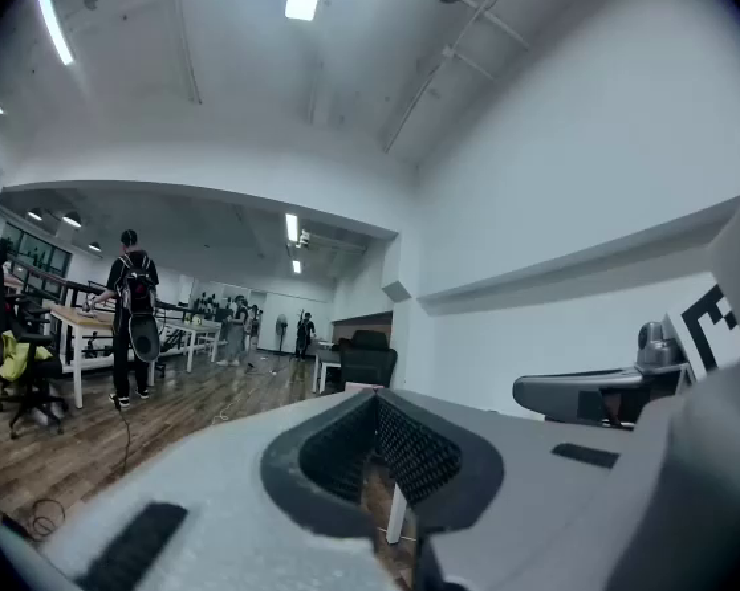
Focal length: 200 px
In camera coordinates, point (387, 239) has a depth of 2.08 m.
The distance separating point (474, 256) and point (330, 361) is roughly 1.94 m.
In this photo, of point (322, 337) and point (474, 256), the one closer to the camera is point (474, 256).
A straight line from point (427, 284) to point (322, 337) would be 4.73 m long.
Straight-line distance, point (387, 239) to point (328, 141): 1.29 m.
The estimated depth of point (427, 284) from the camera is 1.60 m.
